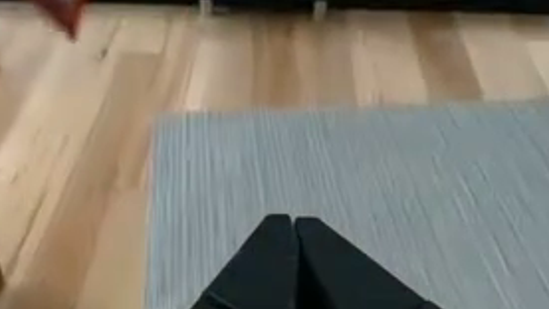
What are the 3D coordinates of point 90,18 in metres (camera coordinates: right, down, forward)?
(-0.176, -0.129, 0.600)

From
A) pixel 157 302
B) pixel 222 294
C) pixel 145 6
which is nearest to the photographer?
pixel 222 294

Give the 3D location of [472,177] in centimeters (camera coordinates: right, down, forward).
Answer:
(13.2, 1.5, 43.7)

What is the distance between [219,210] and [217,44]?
210 millimetres

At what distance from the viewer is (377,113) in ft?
1.614

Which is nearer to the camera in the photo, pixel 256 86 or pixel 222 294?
pixel 222 294

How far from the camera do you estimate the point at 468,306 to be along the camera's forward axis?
35.6cm

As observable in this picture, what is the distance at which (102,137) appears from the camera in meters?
0.462

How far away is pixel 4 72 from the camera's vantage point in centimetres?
52.7

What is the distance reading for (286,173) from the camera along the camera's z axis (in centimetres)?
43.7

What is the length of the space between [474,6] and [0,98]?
435 millimetres

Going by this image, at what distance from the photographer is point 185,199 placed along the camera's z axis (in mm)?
416

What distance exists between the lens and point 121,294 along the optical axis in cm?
35.6

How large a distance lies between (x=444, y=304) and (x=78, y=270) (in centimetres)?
20.8

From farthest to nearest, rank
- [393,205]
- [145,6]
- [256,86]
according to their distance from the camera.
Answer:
[145,6], [256,86], [393,205]

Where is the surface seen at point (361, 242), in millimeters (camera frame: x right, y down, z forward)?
(52, 53, 390)

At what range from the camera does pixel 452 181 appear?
433mm

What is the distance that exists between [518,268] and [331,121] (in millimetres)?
169

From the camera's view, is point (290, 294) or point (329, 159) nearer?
point (290, 294)

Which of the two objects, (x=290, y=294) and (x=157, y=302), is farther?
(x=157, y=302)

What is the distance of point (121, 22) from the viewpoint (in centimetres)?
59.4

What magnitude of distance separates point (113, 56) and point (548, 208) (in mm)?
359

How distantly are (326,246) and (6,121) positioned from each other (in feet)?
1.433
